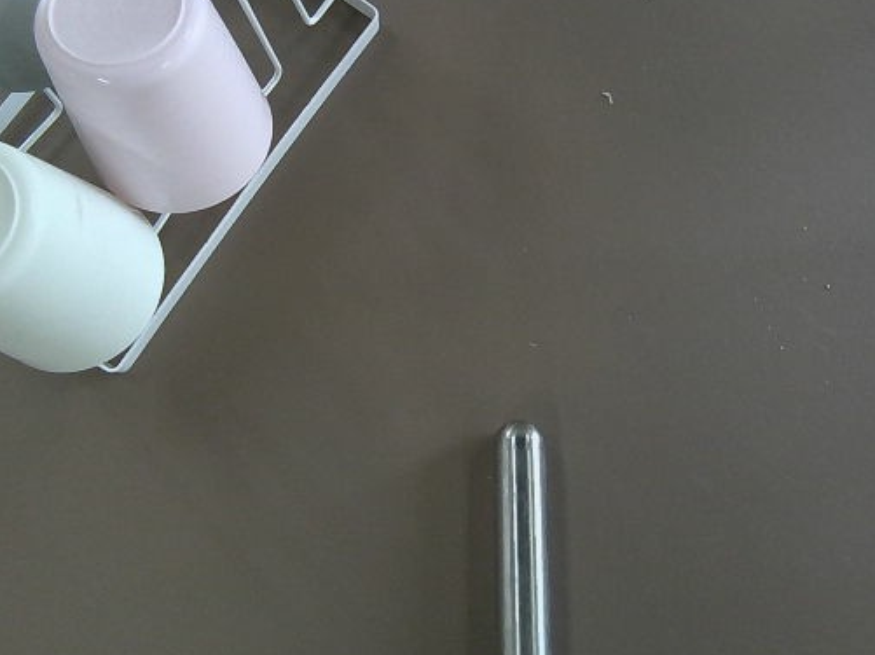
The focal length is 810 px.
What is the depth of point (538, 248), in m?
0.42
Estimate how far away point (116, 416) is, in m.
0.40
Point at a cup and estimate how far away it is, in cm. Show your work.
Position in the image: (166, 109)
Opposite edges: (73, 123), (229, 37)
Span in pixels = √((229 - 73)² + (123 - 37)²) = 178 px
Physical span ≈ 6.3 cm
Depth = focal length × physical span / span in pixels = 810 × 6.3 / 178 = 28.7 cm
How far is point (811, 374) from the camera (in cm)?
41.2
